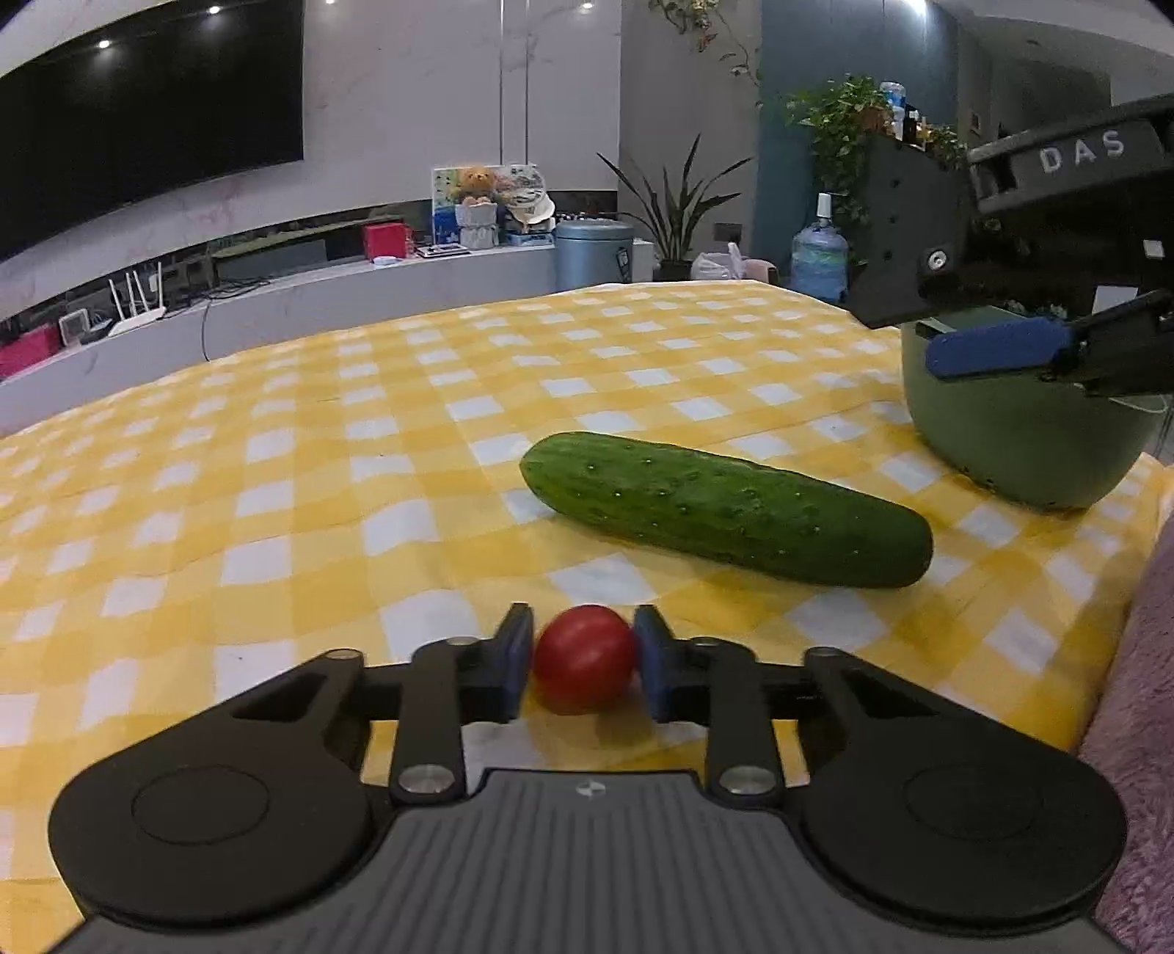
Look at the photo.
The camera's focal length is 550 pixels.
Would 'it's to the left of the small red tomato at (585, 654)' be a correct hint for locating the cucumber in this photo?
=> No.
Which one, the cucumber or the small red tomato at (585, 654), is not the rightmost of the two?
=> The small red tomato.
